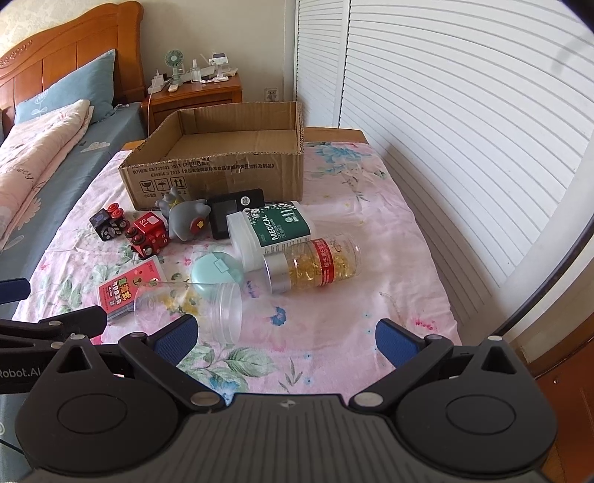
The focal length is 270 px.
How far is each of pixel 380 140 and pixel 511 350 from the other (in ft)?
2.23

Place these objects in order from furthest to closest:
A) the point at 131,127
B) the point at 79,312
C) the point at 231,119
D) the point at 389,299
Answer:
the point at 131,127
the point at 231,119
the point at 389,299
the point at 79,312

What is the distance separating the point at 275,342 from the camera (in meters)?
0.24

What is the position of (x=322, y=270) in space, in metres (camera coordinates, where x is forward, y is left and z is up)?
(0.254, -0.033, -0.014)

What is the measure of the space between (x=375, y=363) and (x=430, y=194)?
409 mm

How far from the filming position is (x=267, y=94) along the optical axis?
1.47m

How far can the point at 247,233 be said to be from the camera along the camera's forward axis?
276mm

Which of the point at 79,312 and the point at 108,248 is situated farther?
the point at 108,248

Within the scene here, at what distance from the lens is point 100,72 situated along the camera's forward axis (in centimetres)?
86.1

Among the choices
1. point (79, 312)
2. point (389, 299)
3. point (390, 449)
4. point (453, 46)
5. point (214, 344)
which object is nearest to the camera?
point (390, 449)

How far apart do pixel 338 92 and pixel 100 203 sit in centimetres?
78.4

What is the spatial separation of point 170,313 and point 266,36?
5.206 ft

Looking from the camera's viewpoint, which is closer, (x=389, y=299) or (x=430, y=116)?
(x=389, y=299)

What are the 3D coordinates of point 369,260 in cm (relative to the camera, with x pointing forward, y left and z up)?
(30.1, -9.2, -0.6)

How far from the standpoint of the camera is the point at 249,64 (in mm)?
1304

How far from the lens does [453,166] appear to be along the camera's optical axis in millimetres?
412

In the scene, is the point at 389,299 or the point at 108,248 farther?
the point at 108,248

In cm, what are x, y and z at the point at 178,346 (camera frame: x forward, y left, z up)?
(10.9, 4.7, -4.0)

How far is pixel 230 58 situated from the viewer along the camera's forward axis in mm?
1250

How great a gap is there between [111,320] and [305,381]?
211 millimetres

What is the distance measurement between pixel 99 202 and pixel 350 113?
0.73 metres

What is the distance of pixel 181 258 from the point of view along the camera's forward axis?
0.31 m

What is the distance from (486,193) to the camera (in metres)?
0.35
